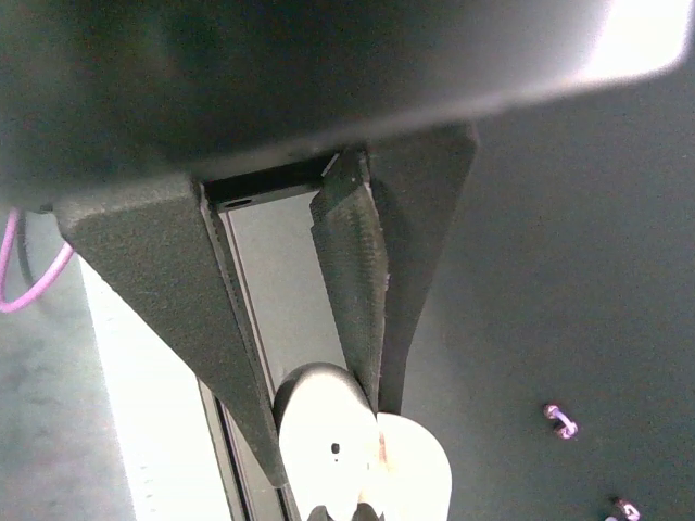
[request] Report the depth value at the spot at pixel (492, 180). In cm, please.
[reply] 41.7 cm
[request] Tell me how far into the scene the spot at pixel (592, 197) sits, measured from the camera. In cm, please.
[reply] 42.1 cm
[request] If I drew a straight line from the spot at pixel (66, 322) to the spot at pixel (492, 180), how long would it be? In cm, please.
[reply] 38.0 cm
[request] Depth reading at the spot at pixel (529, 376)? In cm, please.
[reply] 39.6 cm
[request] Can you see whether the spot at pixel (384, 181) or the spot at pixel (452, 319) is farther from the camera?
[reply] the spot at pixel (452, 319)
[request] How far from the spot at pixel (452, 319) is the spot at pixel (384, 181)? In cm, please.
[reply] 33.6 cm
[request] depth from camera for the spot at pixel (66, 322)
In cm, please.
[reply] 37.7 cm
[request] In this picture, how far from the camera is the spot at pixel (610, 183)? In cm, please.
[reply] 42.3 cm
